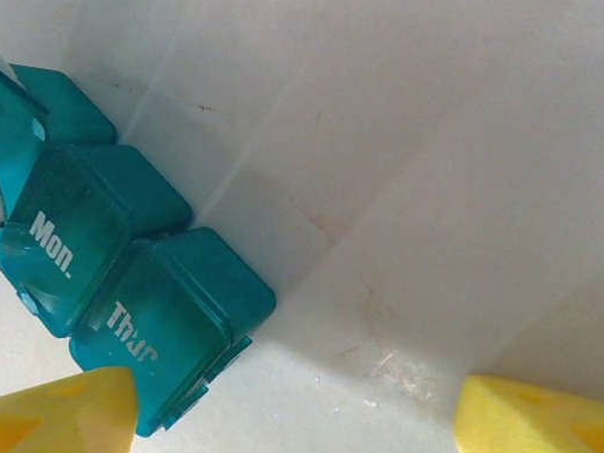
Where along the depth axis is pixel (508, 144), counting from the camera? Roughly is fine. 8 centimeters
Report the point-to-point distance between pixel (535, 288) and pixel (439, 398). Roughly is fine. 3 centimeters
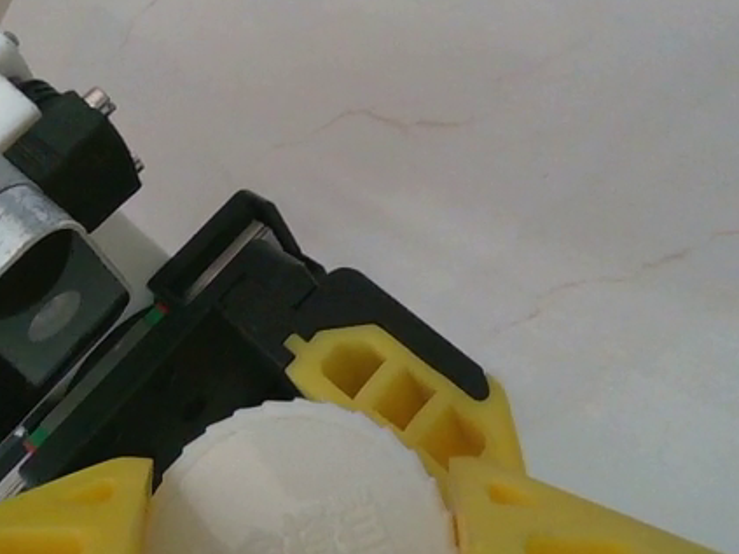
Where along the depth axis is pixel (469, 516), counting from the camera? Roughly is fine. 8 centimeters
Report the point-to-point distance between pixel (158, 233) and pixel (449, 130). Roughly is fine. 20 centimeters
